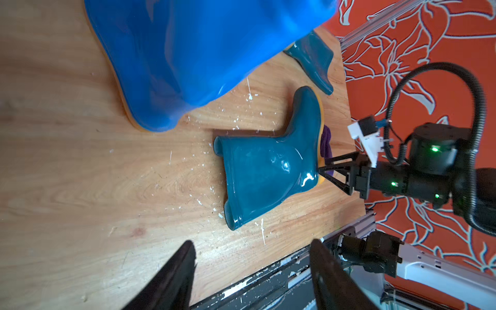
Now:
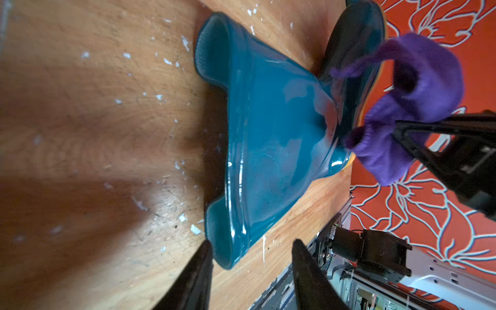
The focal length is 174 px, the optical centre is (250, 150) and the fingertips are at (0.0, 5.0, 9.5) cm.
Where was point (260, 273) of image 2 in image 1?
[263, 251]
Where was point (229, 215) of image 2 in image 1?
[231, 207]
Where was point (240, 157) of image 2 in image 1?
[232, 181]
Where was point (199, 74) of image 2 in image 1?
[215, 153]
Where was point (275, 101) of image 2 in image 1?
[249, 156]
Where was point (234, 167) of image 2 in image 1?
[229, 185]
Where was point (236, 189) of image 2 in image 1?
[233, 196]
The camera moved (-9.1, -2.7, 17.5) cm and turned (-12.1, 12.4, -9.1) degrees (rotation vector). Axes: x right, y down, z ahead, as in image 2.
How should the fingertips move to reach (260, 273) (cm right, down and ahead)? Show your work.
Same point in image 1: (263, 251)
Lens distortion: small
Without the rotation = (263, 251) rotated by (12.1, -12.4, 9.1) degrees = (213, 206)
Parallax in y = 206 - 273 = -67 px
Pixels from centre = 206 - 150 = 56 px
Depth = (focal length * move down - pixels from centre * move ahead) / parallax = (174 * (-2.7) - 56 * 17.5) / (-67) = (-469.8 - 980) / (-67) = -1449.8 / (-67) = 21.6 cm
Right of the camera ≈ 1.1 cm
Down from the camera ≈ 14.4 cm
Offset = (right, down, depth) - fingertips = (1.1, 14.4, 21.6) - (0.0, 5.0, 9.5) = (1.1, 9.4, 12.1) cm
Between the fingers? no
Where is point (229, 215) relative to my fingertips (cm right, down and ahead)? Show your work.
Same point in image 1: (231, 207)
Lens distortion: small, but non-square pixels can throw off triangulation
Depth by eye ≈ 11.4 cm
Right of the camera ≈ -1.4 cm
Down from the camera ≈ 4.0 cm
Offset = (right, down, depth) - fingertips = (-1.4, 4.0, 11.4) - (0.0, 5.0, 9.5) = (-1.4, -1.0, 1.9) cm
Between the fingers? no
